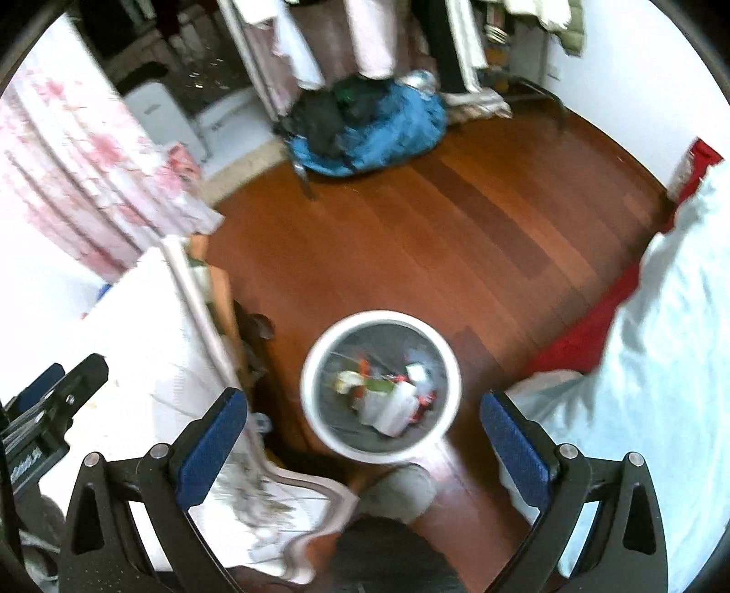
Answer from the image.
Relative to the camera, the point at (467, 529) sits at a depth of 0.50 meters.
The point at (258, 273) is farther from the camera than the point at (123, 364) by 0.56 meters.
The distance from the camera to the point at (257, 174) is 1.15 meters.
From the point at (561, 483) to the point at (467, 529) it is 0.69 meters.
